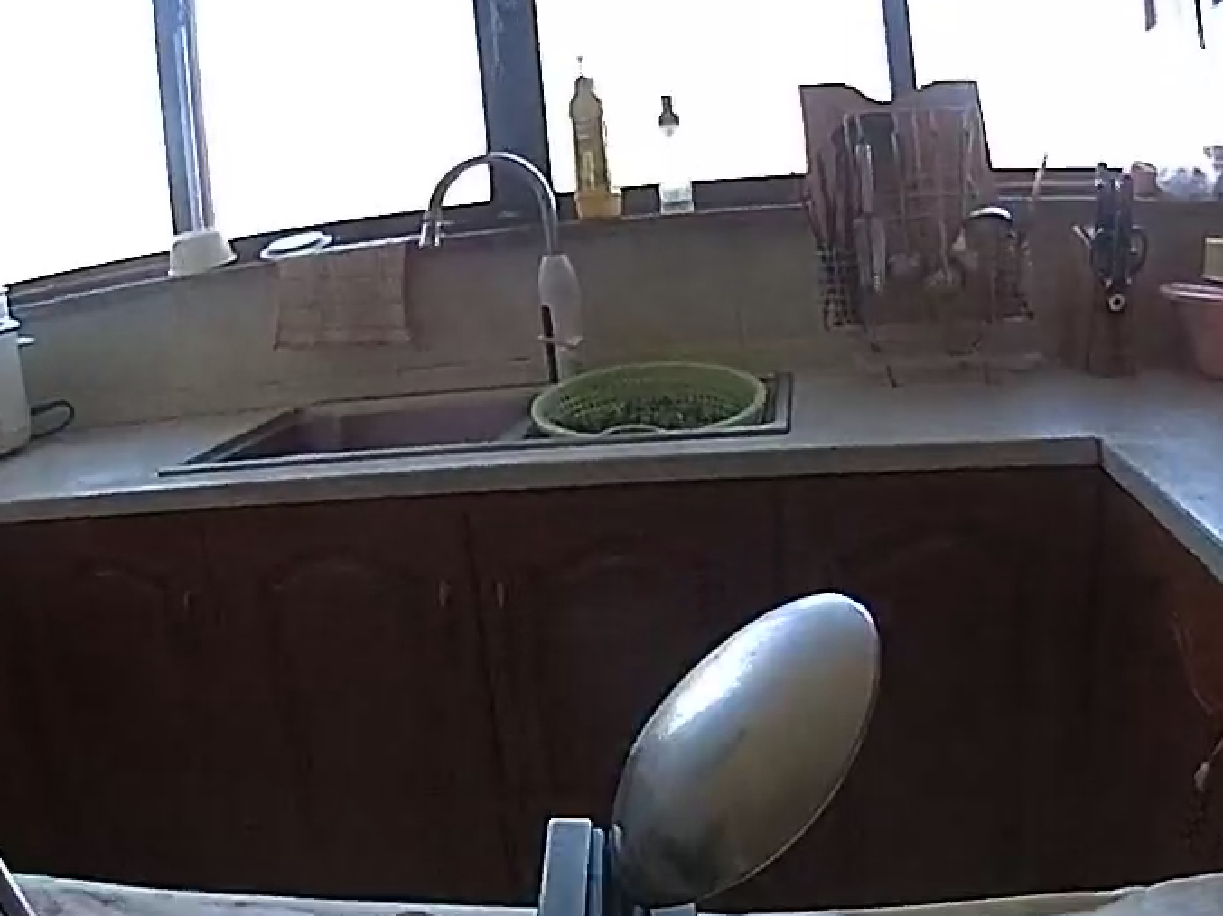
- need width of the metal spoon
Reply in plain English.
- The metal spoon is roughly 1.9 centimetres across.
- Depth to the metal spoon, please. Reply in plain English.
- The metal spoon appears at a camera distance of 10.5 centimetres.
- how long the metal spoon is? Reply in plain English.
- Based on the photo, the length of the metal spoon is estimated at 3.8 centimetres.
